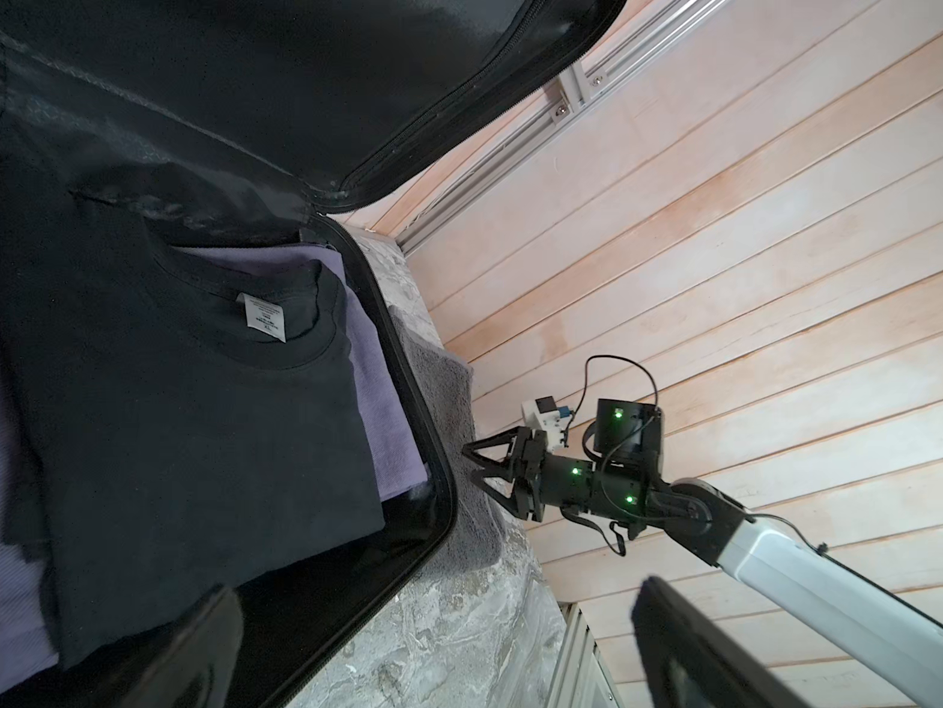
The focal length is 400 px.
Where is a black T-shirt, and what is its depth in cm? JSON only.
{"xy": [193, 427], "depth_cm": 23.8}
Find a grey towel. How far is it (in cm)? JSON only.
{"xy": [473, 547], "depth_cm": 56.2}
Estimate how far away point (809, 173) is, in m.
0.548
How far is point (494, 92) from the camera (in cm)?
36.6
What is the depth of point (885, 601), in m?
0.325
